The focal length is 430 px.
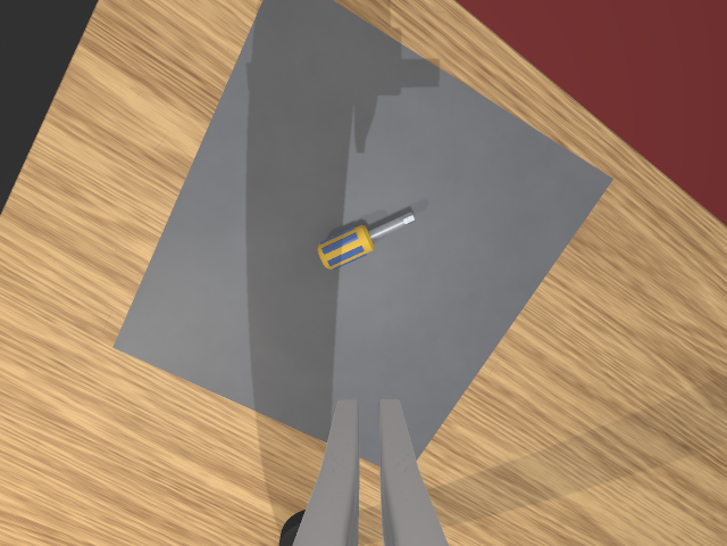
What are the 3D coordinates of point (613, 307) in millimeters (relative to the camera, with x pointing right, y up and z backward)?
(257, -36, -438)

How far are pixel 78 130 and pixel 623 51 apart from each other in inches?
46.68

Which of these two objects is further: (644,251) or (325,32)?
(644,251)

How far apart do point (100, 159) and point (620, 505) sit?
677 millimetres

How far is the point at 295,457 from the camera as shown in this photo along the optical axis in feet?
1.57

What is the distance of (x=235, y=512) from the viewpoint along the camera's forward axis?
0.50m

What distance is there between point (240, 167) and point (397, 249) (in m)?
0.16

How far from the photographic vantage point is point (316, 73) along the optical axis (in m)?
0.37

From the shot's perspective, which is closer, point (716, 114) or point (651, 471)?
point (651, 471)

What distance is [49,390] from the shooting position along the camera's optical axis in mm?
447

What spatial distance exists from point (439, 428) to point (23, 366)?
1.448 feet

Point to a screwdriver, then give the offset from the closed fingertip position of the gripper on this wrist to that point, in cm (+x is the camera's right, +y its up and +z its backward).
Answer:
(357, 242), offset (-0.7, 7.2, -26.5)

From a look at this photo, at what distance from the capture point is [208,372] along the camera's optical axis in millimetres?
445

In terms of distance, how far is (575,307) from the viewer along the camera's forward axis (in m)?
0.44

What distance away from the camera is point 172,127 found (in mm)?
377

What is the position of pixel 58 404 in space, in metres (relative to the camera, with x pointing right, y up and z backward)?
(-0.323, -0.139, -0.452)

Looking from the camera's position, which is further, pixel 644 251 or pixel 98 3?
pixel 644 251

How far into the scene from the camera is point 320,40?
0.36 m
